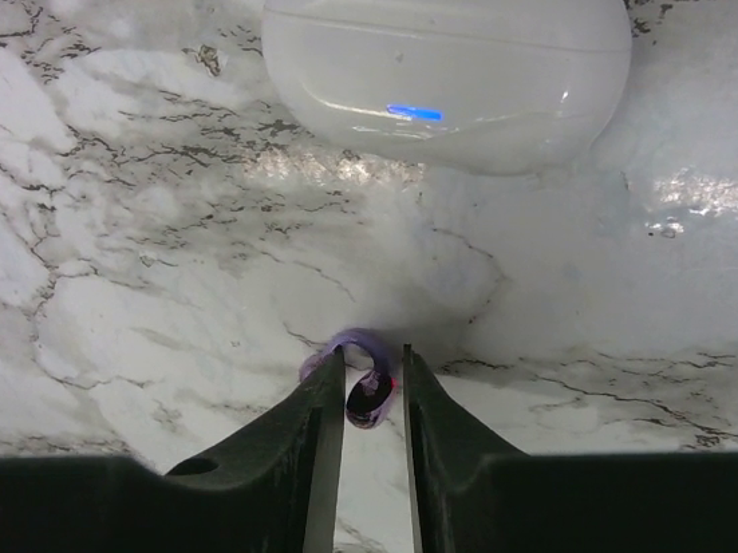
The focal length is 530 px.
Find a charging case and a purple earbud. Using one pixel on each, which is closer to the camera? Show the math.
Charging case: pixel (478, 71), depth: about 8.6 cm
Purple earbud: pixel (371, 395), depth: about 15.3 cm
Comparison: 8.6 < 15.3
Answer: charging case
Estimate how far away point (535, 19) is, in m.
0.081
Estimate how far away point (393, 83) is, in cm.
9.1
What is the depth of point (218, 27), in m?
0.120
